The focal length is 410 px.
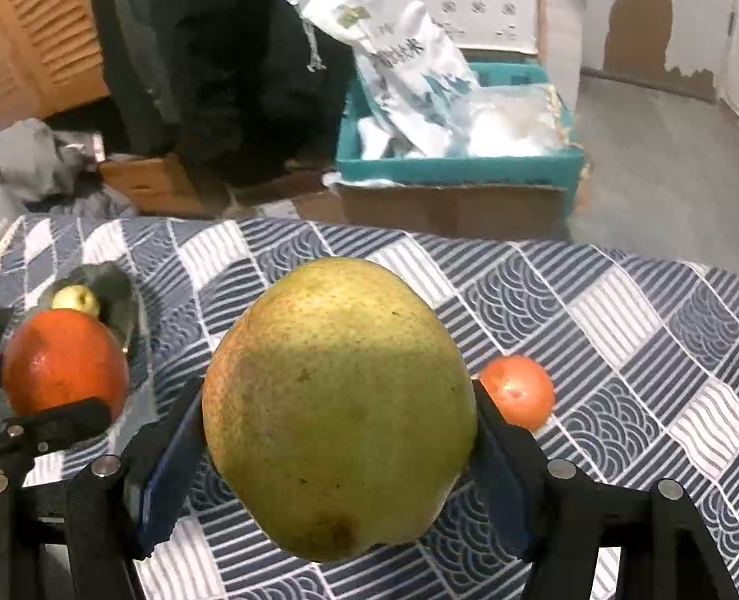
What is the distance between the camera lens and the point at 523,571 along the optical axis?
0.236m

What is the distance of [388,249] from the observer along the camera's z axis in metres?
0.393

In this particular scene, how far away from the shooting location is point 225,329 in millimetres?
368

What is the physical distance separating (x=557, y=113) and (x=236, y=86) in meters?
0.508

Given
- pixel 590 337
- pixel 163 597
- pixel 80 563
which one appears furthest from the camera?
pixel 590 337

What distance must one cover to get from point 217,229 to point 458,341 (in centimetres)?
28.8

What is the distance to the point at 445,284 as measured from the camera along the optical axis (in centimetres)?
37.4

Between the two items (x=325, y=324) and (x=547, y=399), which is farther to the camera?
(x=547, y=399)

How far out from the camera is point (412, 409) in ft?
0.290

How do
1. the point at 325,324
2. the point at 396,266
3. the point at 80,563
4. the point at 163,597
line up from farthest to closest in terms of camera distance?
the point at 396,266 → the point at 163,597 → the point at 325,324 → the point at 80,563

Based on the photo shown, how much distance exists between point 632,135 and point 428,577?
1.348 metres

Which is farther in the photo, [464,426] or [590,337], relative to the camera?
[590,337]

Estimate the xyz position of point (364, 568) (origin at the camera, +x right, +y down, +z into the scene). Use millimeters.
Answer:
(1, 194, 251)

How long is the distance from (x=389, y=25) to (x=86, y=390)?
0.608 m

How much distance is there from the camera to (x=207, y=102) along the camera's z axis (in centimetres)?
58.2

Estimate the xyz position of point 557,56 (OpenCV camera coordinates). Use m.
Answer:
(0.518, -0.636, 0.872)

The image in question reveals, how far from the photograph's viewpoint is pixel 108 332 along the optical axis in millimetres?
163

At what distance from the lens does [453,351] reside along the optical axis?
0.101 m

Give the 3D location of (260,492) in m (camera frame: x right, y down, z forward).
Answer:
(-0.024, 0.044, 0.084)

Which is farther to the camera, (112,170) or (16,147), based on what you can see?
(112,170)

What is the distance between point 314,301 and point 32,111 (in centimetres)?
124.8

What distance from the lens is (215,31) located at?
49.2 centimetres

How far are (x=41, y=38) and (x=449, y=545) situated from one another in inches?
45.92
